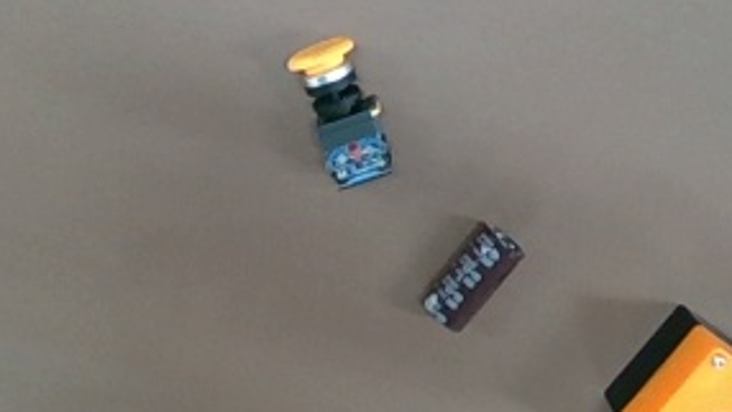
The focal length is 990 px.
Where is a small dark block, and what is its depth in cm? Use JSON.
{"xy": [487, 254], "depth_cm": 57.4}
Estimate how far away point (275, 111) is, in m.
0.581
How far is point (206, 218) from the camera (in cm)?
59.6
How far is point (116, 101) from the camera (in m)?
0.580
